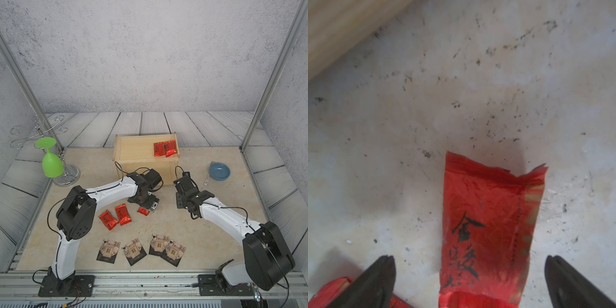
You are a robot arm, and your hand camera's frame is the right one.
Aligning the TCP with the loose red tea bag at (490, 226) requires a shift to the right.
